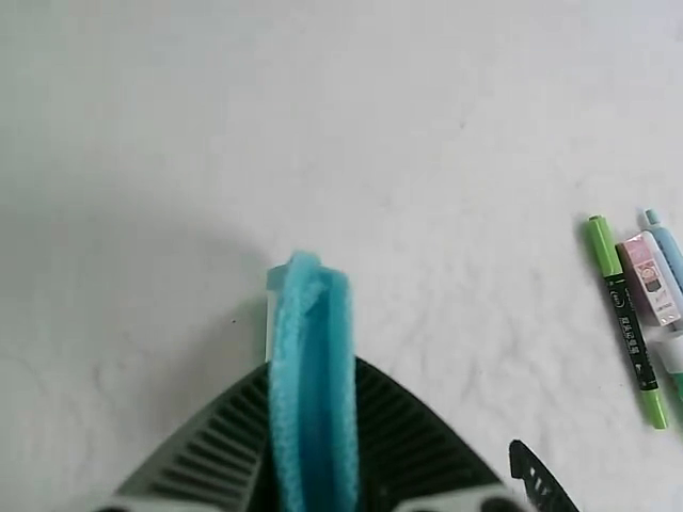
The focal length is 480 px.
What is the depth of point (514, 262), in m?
0.302
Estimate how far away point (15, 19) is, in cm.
29.9
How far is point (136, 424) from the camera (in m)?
0.280
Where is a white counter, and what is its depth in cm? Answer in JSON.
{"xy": [321, 128], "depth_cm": 30.5}
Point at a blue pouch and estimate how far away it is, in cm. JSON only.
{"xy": [312, 353], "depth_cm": 10.6}
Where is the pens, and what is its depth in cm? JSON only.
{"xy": [629, 321], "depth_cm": 29.3}
